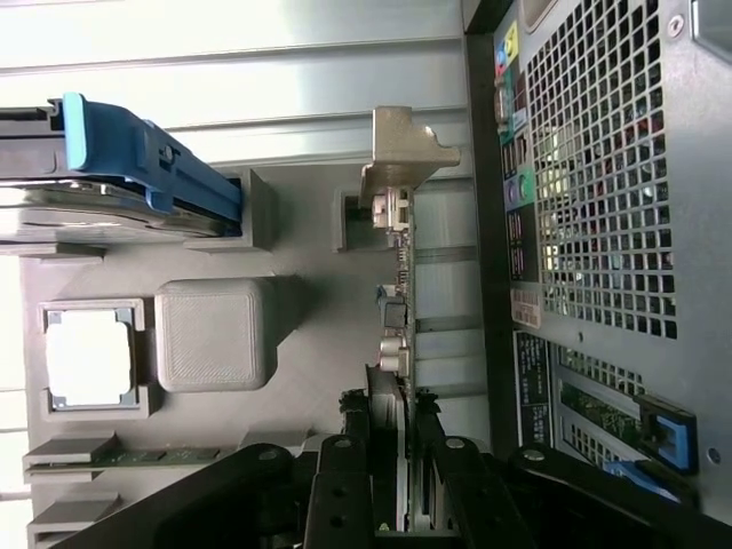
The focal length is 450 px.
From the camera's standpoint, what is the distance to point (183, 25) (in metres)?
0.254

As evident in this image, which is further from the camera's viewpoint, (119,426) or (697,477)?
(119,426)

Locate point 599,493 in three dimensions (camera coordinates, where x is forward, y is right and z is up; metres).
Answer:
(0.087, 0.046, -0.042)

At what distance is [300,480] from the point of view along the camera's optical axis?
0.100 m

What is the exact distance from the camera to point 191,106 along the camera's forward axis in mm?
256

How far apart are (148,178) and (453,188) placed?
7.05 inches

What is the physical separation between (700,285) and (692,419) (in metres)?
0.035

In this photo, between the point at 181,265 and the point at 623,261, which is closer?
the point at 623,261

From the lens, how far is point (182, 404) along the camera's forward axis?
0.830ft

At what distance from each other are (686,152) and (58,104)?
0.150 m

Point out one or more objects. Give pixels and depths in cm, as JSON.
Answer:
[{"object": "grey parts tray", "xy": [315, 343], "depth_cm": 25.5}, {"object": "computer case", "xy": [595, 229], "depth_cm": 15.7}, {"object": "gpu", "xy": [394, 332], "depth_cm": 16.2}]

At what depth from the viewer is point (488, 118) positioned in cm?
24.2

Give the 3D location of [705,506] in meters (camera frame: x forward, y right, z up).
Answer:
(0.114, 0.087, -0.058)

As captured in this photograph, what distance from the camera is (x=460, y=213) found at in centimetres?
25.7

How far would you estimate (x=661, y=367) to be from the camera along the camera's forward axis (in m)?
0.127

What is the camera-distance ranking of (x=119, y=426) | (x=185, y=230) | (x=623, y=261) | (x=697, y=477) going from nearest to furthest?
(x=697, y=477)
(x=623, y=261)
(x=185, y=230)
(x=119, y=426)

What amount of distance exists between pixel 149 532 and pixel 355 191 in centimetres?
16.7

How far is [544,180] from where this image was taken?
0.196m
